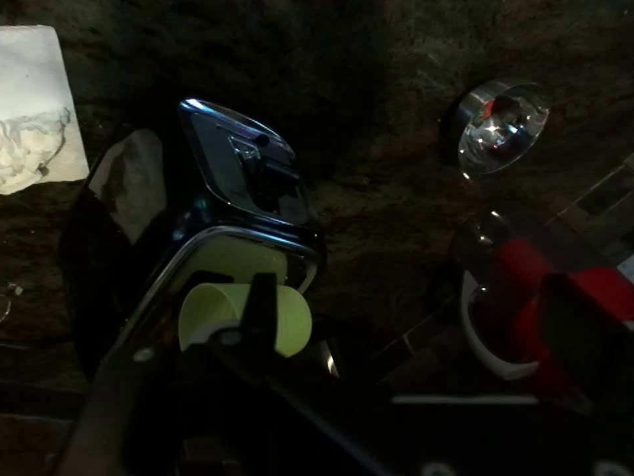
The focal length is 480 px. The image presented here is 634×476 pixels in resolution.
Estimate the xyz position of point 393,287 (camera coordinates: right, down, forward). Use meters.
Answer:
(0.132, 0.086, 0.833)

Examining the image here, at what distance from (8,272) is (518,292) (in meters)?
0.647

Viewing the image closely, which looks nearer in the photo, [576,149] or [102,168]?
[102,168]

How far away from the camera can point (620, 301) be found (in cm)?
62.4

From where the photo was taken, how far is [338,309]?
2.677 ft

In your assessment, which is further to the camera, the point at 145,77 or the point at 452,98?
the point at 452,98

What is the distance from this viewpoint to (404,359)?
3.086 feet

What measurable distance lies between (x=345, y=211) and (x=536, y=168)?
319 mm

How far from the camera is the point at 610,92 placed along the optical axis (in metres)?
0.682

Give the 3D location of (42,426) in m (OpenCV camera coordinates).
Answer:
(-0.355, 0.244, 0.625)

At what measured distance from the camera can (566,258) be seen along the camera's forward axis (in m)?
0.717

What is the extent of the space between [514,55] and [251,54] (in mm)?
320

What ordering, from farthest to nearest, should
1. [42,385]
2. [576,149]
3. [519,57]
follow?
[576,149], [42,385], [519,57]

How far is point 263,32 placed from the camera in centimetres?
44.5

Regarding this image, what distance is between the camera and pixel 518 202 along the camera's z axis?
0.790 m

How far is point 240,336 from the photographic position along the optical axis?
4.56 inches

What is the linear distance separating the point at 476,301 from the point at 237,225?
0.475m

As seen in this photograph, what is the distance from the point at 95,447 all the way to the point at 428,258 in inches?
29.92

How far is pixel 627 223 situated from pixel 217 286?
730 mm

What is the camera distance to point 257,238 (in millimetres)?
361

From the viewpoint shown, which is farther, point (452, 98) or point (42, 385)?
point (42, 385)

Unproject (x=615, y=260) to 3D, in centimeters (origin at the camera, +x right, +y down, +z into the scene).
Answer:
(47.5, 3.5, 77.4)

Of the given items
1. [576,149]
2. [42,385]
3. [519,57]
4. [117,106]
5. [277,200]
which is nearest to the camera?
[277,200]
